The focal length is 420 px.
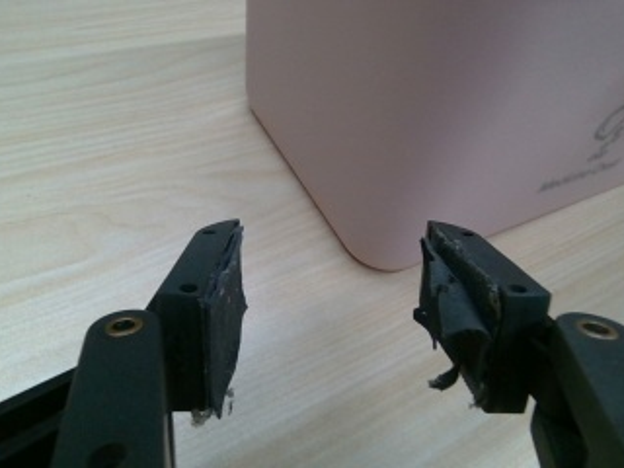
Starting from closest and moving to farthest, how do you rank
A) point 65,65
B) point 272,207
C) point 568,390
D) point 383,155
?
point 568,390, point 383,155, point 272,207, point 65,65

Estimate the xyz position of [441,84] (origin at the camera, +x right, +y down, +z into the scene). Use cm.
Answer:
(3.6, -4.1, 11.8)

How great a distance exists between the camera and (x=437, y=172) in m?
0.14

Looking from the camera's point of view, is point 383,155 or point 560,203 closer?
point 383,155

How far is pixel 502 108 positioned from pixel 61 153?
0.637ft

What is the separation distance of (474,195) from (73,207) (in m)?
0.17

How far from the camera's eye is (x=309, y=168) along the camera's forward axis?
19.5 centimetres

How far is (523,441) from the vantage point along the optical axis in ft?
0.48

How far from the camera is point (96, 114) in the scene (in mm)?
224

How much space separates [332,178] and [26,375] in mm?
132

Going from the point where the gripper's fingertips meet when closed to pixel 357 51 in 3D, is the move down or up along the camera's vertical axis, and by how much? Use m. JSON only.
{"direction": "up", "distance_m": 0.061}

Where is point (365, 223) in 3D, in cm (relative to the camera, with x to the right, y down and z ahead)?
(2.1, -0.4, 16.8)

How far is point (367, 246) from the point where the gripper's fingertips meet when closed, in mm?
63

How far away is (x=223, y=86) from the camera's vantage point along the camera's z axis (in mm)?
256

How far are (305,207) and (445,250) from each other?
0.368ft

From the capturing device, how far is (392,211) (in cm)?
15.3

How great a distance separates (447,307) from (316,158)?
4.50 inches

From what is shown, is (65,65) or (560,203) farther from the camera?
(65,65)

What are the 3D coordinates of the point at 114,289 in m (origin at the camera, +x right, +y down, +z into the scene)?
(-0.076, 0.021, 0.161)

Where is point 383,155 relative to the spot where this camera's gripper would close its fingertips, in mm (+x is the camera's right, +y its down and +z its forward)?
(18, -34, 30)

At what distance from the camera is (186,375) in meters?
0.07

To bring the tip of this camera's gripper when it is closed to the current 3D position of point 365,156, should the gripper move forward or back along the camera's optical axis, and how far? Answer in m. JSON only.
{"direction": "forward", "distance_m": 0.039}

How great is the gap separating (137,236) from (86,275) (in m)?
0.03

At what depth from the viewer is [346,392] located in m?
0.15

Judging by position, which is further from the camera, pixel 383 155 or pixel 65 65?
pixel 65 65

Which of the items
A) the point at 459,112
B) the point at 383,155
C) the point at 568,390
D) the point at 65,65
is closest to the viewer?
the point at 568,390

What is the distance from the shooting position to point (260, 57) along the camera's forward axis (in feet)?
0.67
